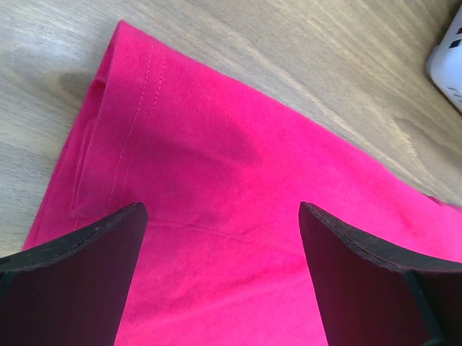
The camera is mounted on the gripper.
Prompt: Approach-axis distance from fingertips to the hemmed cloth at (x=217, y=181), please.
Response: 0.9 inches.

